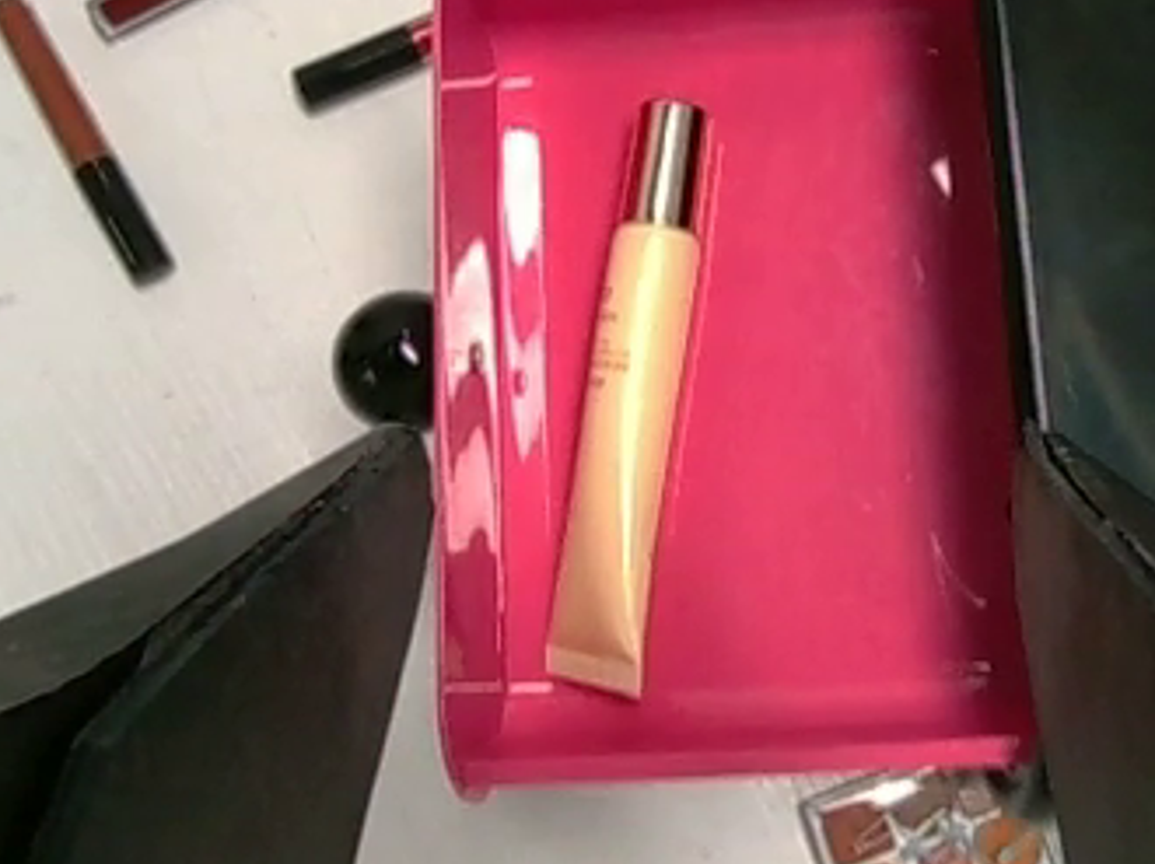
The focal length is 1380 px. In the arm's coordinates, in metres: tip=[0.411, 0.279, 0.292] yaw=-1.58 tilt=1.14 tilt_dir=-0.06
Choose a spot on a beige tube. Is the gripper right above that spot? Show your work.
Beige tube: at (603, 603)
Spot straight below the gripper: (665, 557)
Offset right in the picture ~ -0.012 m
Offset up in the picture ~ -0.010 m
Picture right, in the arm's axes = (cos(yaw), sin(yaw)) = (cos(-1.58), sin(-1.58)) = (-0.009, -1.000)
Picture up, in the arm's axes = (-sin(yaw), cos(yaw)) = (1.000, -0.009)
Move = offset right * picture right + offset up * picture up = -0.012 * (-0.009, -1.000) + (-0.010) * (1.000, -0.009) = (-0.010, 0.012) m
Goal = tip + move = (0.411, 0.279) + (-0.010, 0.012) = (0.401, 0.291) m
Distance to move = sqrt((-0.010)**2 + 0.012**2) = 0.016 m
Lined up (within 0.02 m)? 0.016 < 0.02, so yes
